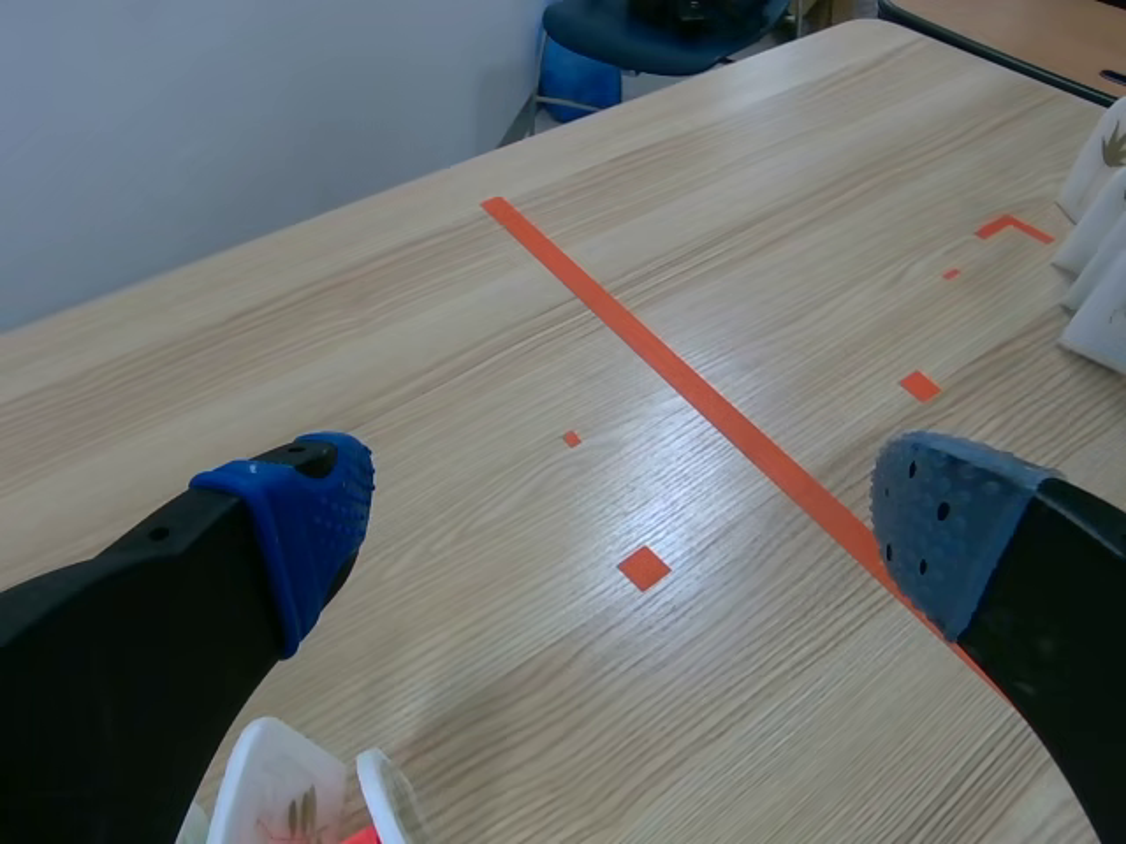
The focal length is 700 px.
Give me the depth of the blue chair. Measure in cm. Approximately 151.0 centimeters
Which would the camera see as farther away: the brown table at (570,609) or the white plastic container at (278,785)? The brown table
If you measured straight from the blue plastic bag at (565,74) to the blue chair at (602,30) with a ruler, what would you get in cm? Approximately 28.1 centimeters
